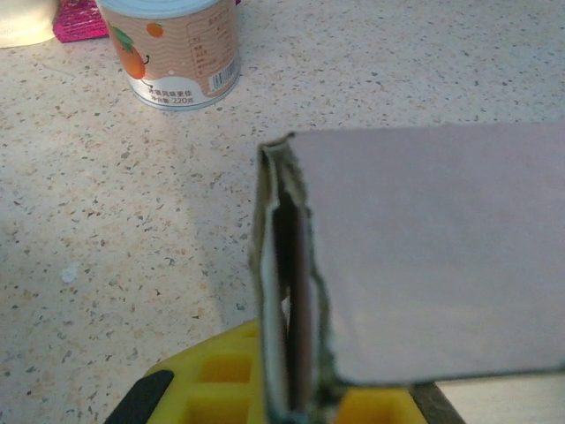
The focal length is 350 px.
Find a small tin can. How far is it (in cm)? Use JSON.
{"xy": [175, 46], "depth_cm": 17.5}
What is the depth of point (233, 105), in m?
0.22
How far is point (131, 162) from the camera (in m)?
0.19
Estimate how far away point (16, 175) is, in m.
0.18
